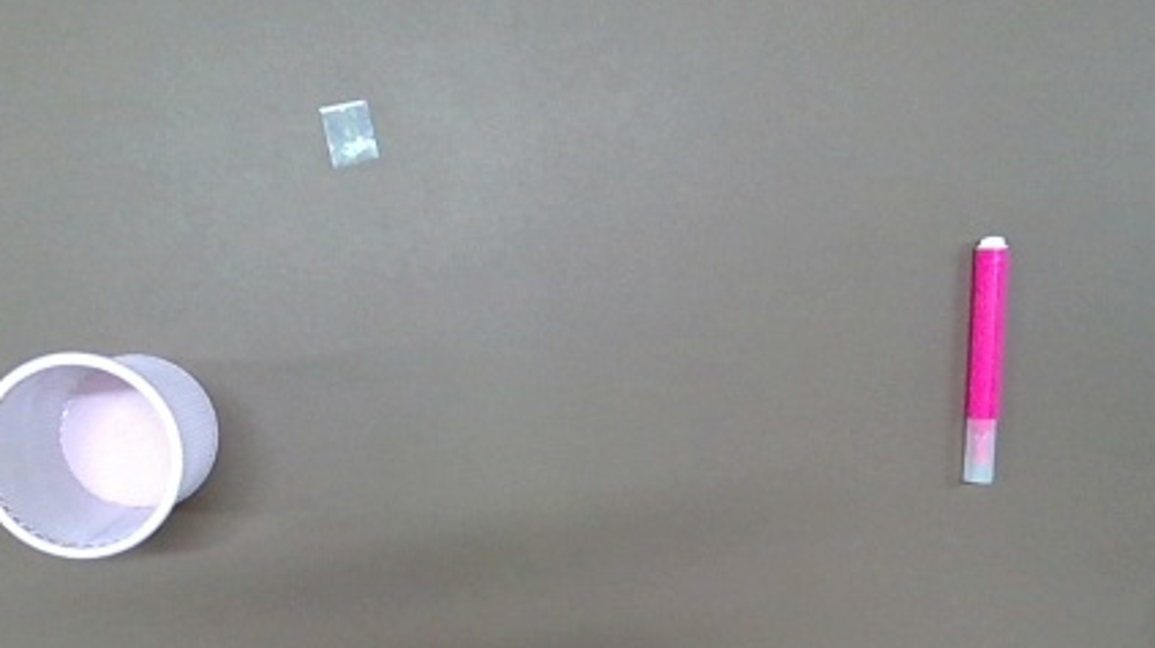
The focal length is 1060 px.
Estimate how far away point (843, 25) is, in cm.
53.3
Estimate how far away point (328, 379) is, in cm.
54.8
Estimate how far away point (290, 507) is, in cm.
55.8
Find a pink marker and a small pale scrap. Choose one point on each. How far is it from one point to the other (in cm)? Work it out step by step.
Pink marker: pixel (992, 251), depth: about 54.9 cm
Small pale scrap: pixel (352, 142), depth: about 53.0 cm
Gap in the image plane: about 33.6 cm
Depth gap = 54.9 - 53.0 = 1.9 cm
Total distance = sqrt(gap in the image plane^2 + depth gap^2) = sqrt(33.6^2 + 1.9^2) = 33.7 cm
